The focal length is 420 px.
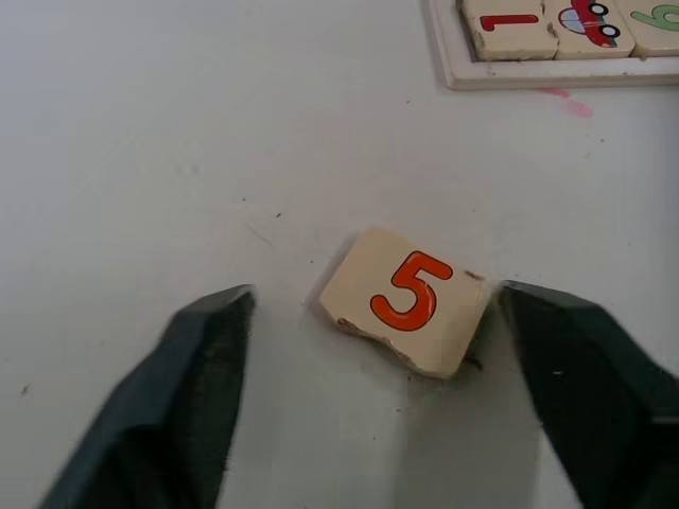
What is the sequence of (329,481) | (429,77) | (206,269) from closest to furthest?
(329,481), (206,269), (429,77)

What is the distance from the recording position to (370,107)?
0.13 meters

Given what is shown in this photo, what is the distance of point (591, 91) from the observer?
0.14 m

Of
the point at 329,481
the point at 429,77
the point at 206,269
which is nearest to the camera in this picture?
the point at 329,481

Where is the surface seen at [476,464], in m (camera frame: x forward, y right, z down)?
(0.085, 0.028, 0.044)

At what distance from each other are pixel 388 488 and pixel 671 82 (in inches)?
6.14

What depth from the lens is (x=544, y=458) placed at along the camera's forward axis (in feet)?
0.28

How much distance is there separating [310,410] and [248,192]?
0.06 meters

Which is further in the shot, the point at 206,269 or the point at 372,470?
the point at 206,269

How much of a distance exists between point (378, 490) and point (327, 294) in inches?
1.70

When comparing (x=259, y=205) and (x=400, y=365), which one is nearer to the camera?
(x=400, y=365)

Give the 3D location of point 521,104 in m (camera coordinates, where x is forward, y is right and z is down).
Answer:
(0.134, 0.059, -0.048)

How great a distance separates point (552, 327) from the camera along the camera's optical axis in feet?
0.26

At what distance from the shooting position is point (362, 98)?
0.442ft

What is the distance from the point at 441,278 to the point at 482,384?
1.01 inches

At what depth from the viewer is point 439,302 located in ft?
0.32

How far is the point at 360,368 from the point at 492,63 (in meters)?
0.11

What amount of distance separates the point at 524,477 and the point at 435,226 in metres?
0.06

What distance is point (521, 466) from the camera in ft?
0.28

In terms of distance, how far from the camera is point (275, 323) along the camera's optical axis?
0.10m

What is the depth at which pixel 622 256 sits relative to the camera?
0.11m

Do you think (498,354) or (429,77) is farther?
(429,77)

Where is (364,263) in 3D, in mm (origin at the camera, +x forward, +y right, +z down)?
(103, 6, 3)
